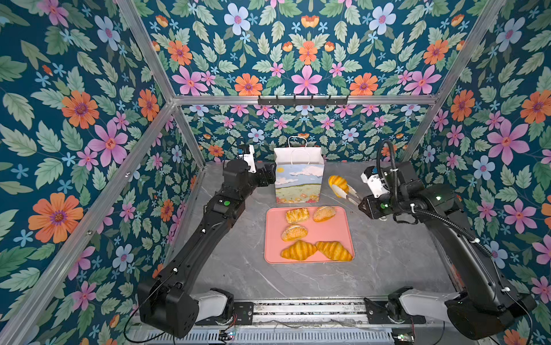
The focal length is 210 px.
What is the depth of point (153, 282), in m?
0.40
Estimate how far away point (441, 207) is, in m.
0.42
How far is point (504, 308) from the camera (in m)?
0.37
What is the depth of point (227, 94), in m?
0.94
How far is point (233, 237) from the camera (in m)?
0.96
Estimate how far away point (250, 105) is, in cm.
98.2
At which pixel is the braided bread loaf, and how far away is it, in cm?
(293, 216), 96.3 cm
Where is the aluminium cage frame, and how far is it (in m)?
(60, 266), 0.485 m
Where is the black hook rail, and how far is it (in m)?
(294, 101), 0.922 m
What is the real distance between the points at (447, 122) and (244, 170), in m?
0.91
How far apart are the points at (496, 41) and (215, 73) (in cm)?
101.1
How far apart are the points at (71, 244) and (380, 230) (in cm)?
105.2
